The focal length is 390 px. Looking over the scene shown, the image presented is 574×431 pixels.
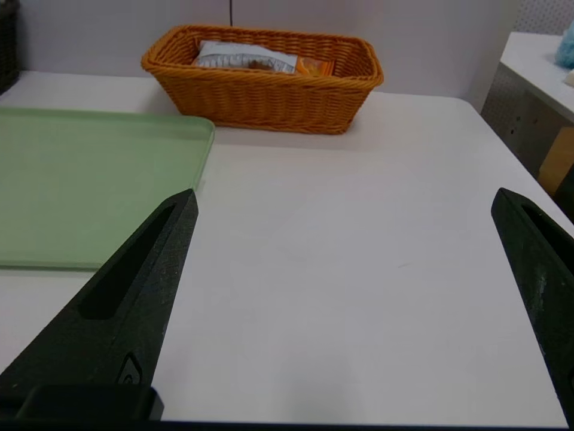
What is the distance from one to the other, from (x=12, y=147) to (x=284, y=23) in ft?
1.33

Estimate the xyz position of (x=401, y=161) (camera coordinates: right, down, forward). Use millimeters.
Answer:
(145, -68, 483)

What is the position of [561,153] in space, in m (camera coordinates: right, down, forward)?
(1.271, -0.287, 1.711)

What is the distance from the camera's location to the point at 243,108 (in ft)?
1.64

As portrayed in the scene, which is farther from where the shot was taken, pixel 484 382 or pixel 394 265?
pixel 394 265

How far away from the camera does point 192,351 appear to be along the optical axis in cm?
27.2

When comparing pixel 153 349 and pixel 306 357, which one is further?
pixel 306 357

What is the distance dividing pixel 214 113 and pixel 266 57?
104 mm

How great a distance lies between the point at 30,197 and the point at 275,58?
0.33 meters

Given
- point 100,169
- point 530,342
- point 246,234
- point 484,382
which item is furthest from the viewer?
point 100,169

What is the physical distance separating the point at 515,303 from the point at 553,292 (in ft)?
0.90

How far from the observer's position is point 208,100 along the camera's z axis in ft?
1.63

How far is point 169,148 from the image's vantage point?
0.47 meters

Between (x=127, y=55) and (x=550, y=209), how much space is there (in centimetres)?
64.2

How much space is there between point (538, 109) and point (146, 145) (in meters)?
0.87

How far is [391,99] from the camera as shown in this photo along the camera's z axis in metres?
0.64

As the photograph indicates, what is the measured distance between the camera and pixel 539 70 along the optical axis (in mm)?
819

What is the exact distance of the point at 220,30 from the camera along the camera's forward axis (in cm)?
59.2

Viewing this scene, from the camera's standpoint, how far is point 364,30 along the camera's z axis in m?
0.60

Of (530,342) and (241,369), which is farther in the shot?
(530,342)

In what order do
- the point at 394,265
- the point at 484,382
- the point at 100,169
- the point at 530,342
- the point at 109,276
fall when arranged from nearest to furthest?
the point at 109,276 → the point at 484,382 → the point at 530,342 → the point at 394,265 → the point at 100,169

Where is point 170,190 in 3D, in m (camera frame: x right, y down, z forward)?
(-0.120, -0.026, 0.410)

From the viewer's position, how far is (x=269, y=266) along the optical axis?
1.106ft
